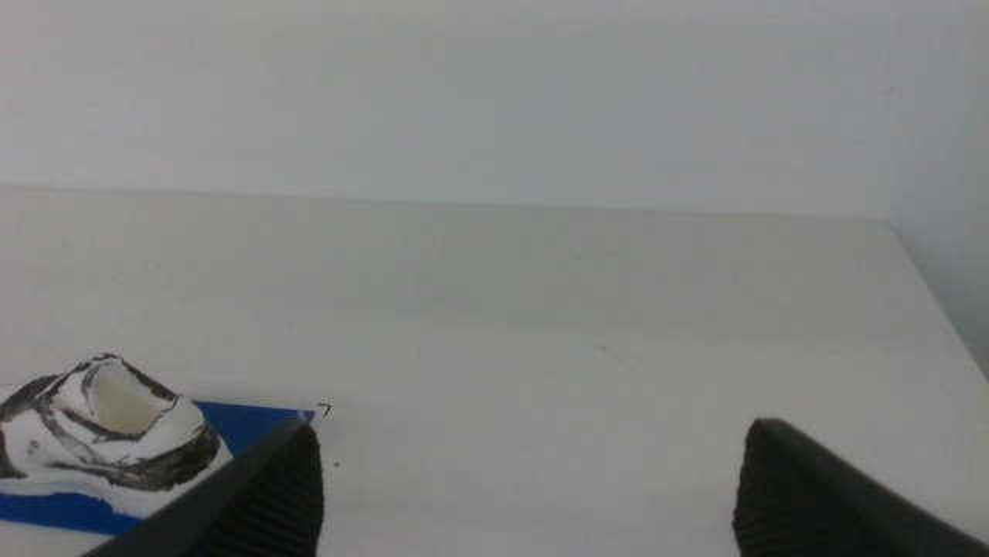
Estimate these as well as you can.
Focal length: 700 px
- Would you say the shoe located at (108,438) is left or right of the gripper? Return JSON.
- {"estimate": "left"}
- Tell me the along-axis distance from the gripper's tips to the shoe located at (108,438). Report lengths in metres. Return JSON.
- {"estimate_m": 0.171}
